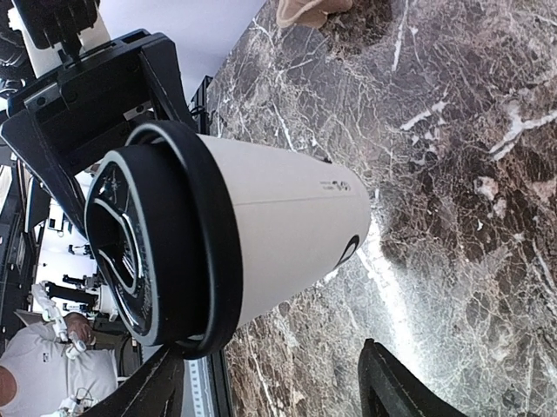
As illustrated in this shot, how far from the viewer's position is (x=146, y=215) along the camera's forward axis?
0.069 metres

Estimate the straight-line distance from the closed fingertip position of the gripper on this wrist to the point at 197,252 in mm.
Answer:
49

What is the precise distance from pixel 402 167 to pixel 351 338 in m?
0.129

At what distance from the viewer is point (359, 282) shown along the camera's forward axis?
8.13 inches

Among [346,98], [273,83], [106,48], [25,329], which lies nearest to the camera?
[106,48]

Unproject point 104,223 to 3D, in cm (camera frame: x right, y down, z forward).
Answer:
(-6.7, 0.6, 10.9)

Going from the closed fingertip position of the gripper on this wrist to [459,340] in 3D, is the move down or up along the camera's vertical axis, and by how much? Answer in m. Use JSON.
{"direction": "down", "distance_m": 0.024}

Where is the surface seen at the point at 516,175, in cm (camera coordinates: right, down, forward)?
(13.7, -1.9, 12.6)

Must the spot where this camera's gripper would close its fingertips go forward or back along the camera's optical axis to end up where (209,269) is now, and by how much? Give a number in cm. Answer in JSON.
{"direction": "back", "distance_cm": 1.9}

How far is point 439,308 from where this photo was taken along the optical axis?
151mm

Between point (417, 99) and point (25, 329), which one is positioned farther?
point (25, 329)

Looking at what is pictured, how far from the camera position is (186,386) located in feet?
1.373

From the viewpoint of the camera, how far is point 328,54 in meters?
0.282

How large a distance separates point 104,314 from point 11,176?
4.923 metres

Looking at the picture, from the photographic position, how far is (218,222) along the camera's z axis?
0.075 metres

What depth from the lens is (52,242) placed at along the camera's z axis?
2.984 m

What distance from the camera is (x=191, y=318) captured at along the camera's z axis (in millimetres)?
79

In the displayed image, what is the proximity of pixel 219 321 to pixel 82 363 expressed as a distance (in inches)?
44.18

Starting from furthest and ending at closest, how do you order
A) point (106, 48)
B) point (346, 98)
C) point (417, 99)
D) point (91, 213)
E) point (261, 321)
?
point (261, 321) → point (346, 98) → point (417, 99) → point (106, 48) → point (91, 213)

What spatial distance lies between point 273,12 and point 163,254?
47.9 cm

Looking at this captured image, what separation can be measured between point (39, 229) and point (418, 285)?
158.62 inches

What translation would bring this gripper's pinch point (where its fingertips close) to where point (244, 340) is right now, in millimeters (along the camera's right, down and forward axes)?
(-30, 97, 219)

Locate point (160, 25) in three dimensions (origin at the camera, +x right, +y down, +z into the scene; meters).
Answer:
(-0.224, -0.375, 0.502)

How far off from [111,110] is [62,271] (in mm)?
3694

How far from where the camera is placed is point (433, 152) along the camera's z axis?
174 millimetres

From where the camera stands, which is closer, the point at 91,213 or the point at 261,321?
the point at 91,213

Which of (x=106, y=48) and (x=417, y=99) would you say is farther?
(x=417, y=99)
